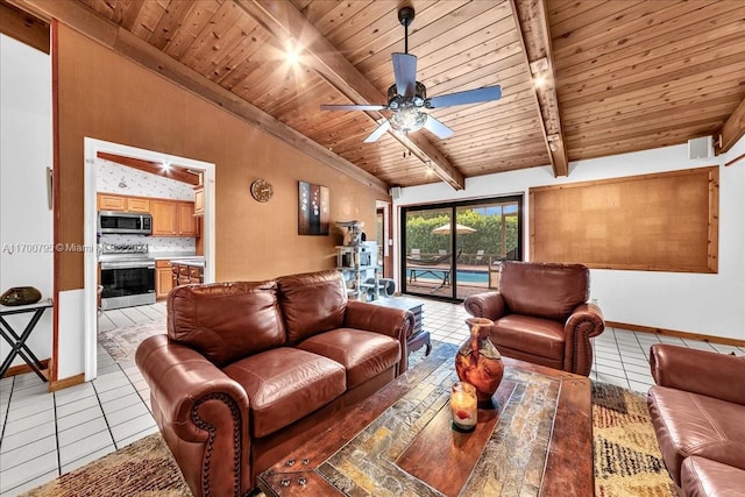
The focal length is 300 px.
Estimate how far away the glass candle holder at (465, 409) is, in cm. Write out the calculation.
Edge pixels: (463, 382), (463, 431)
True span ≈ 20.6 cm
Apparent span = 431 − 382 = 49 px
Distance = focal length × true span ÷ apparent span = 300 × 20.6 ÷ 49 = 126.1 cm
